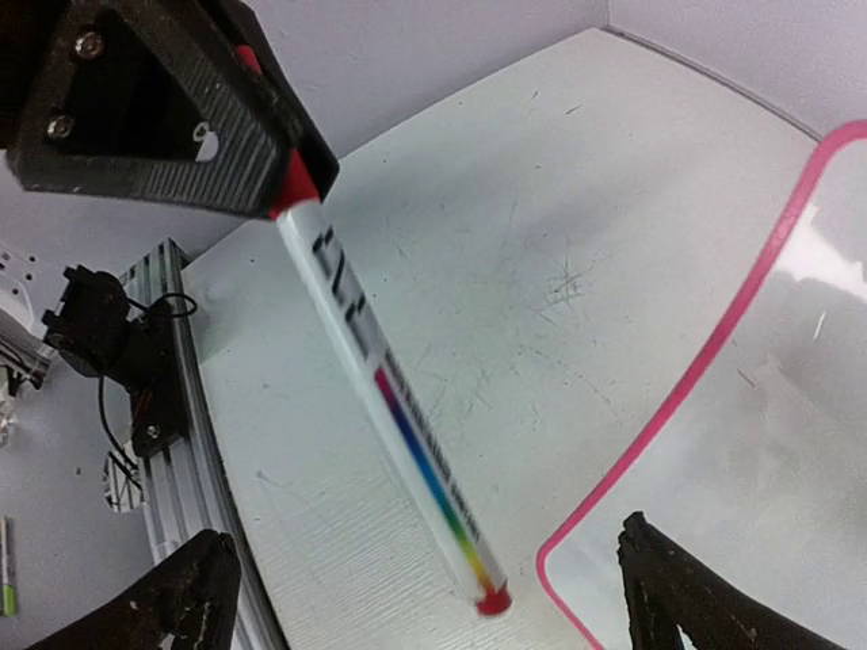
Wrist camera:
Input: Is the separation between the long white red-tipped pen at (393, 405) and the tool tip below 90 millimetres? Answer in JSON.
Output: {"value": true}
